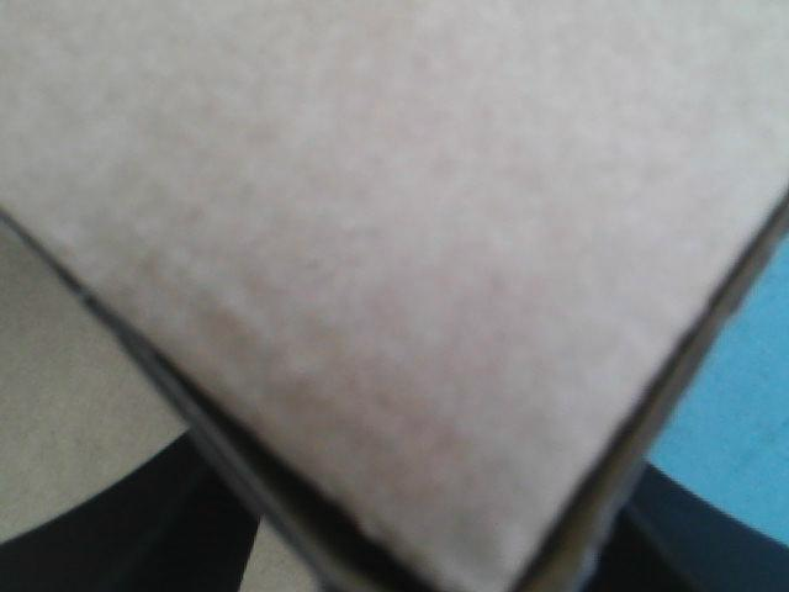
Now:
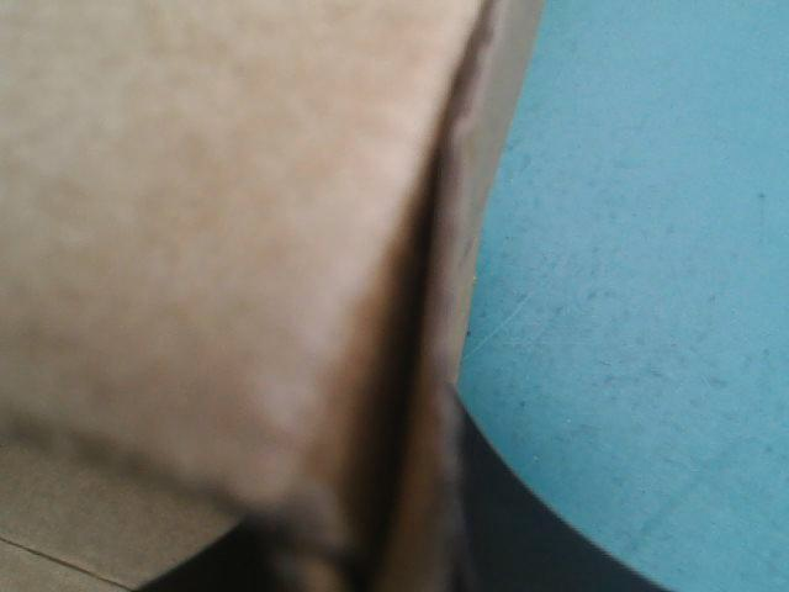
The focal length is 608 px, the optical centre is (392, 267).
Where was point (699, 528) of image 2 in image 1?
out of view
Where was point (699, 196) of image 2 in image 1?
out of view
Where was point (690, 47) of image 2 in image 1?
out of view
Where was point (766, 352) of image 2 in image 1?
out of view
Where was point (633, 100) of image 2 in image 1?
out of view
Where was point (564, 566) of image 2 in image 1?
on the gripper
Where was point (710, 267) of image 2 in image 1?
out of view
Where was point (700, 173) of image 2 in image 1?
out of view
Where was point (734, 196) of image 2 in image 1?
out of view
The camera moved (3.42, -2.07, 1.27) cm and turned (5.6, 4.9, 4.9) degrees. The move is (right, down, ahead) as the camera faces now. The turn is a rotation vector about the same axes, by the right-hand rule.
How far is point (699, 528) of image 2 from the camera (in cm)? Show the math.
Same point in image 1: out of view, so can't triangulate
Depth by eye ~ 20.3 cm
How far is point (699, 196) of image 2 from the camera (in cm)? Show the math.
Same point in image 1: out of view, so can't triangulate
Depth by eye ~ 22.3 cm
